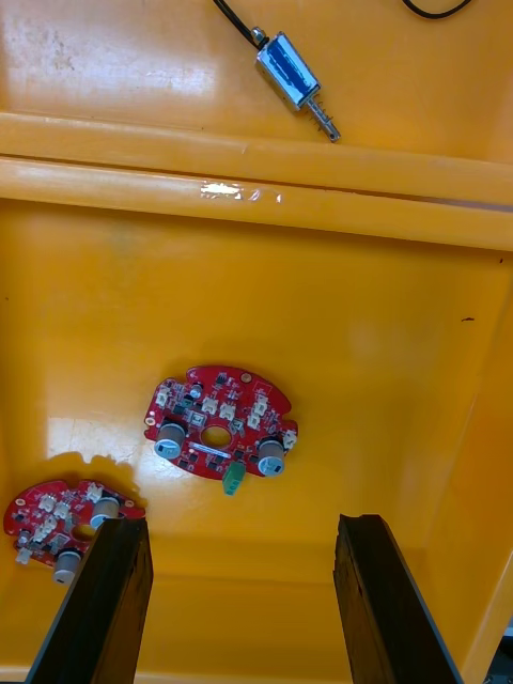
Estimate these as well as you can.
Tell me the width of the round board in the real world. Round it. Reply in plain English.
9 cm, roughly.
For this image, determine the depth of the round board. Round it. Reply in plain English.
About 25 cm.
